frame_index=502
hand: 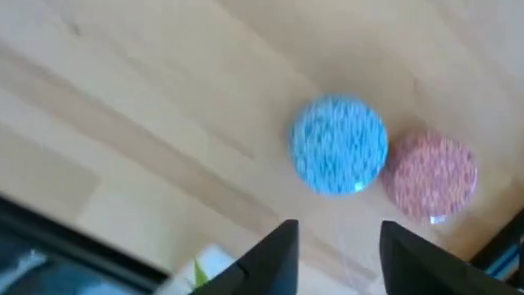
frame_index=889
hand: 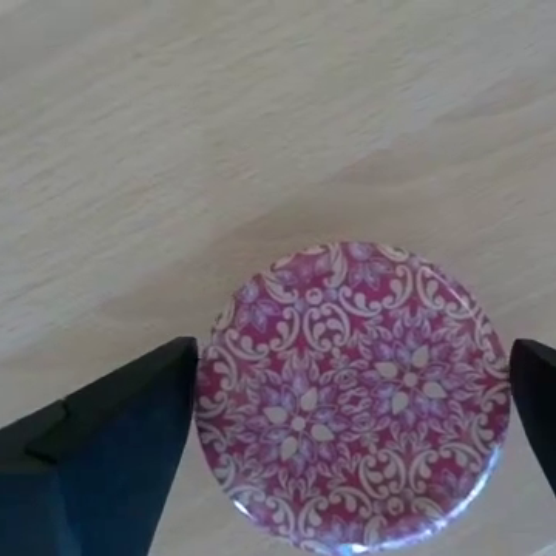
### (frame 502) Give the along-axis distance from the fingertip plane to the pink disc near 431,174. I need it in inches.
4.6 inches

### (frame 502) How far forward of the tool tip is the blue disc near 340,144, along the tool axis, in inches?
4.1 inches

